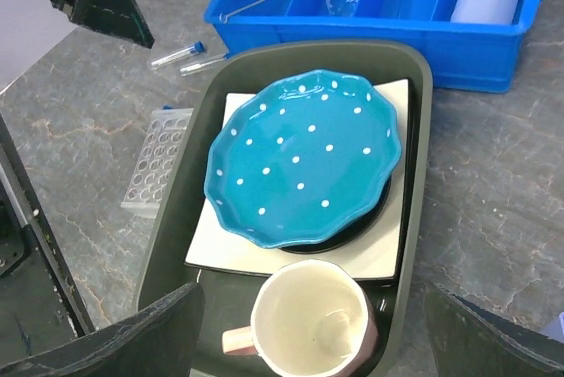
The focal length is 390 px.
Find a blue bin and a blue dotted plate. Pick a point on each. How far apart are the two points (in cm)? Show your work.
Blue bin: pixel (471, 57), depth ≈ 37.2 cm
Blue dotted plate: pixel (304, 157), depth ≈ 38.2 cm
Gap in the image plane ≈ 18.6 cm
Depth gap = 38.2 - 37.2 = 1.0 cm
Total distance = √(gap in the image plane² + depth gap²) = √(18.6² + 1.0²) = 18.6 cm
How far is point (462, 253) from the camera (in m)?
0.363
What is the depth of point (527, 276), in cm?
34.1
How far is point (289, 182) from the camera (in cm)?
37.6
